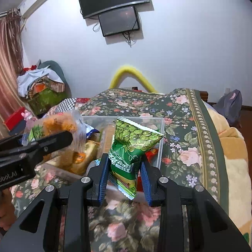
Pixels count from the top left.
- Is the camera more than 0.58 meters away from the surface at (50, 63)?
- yep
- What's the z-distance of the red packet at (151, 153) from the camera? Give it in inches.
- around 9.0 inches
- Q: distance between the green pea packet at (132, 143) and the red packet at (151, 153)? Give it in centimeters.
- around 14.1 centimeters
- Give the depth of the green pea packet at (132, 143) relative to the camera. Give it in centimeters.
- around 10.2 centimeters
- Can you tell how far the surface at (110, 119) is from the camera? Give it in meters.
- around 0.269 meters
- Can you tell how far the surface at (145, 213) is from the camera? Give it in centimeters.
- around 15.8 centimeters
